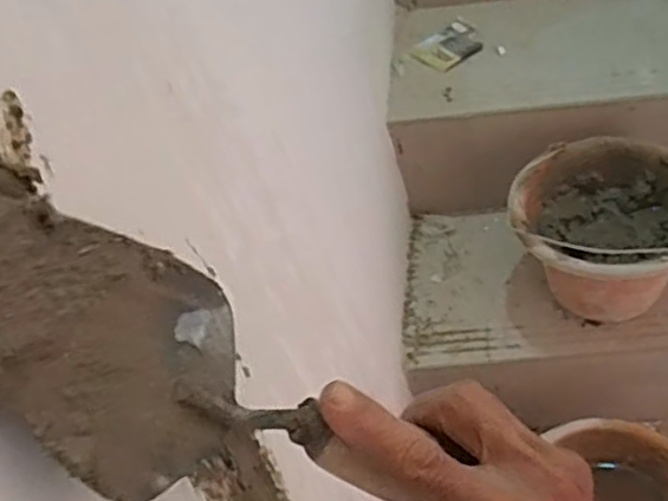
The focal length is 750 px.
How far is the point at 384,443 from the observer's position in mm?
278

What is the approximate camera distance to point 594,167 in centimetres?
96.7

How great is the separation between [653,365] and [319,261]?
0.53 metres

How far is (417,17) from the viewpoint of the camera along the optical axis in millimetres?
1191

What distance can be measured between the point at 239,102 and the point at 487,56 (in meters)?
0.67

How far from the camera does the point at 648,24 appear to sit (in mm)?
1038

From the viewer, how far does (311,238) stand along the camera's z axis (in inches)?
25.16

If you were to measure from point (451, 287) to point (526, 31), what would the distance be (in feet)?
1.29

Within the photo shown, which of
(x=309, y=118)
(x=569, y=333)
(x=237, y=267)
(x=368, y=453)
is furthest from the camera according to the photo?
(x=569, y=333)

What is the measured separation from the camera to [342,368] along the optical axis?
67.2 centimetres

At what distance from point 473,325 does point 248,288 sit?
57.9 centimetres

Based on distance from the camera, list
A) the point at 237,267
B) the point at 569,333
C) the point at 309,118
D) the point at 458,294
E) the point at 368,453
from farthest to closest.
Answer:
1. the point at 458,294
2. the point at 569,333
3. the point at 309,118
4. the point at 237,267
5. the point at 368,453

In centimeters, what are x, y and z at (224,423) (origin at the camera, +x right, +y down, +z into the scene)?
(-4.2, 6.9, 30.6)

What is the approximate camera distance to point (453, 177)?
43.85 inches

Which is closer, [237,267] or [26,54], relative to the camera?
[26,54]

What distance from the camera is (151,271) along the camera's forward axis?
292mm

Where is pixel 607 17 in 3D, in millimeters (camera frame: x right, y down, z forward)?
(406, -346, 1077)

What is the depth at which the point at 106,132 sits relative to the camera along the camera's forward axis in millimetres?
352

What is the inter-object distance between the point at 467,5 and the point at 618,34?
24.5 centimetres

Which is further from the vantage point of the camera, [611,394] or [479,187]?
[479,187]

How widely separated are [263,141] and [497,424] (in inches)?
12.38

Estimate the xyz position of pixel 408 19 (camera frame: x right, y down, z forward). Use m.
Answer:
(0.124, -0.359, 1.194)

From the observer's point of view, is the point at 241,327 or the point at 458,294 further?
the point at 458,294
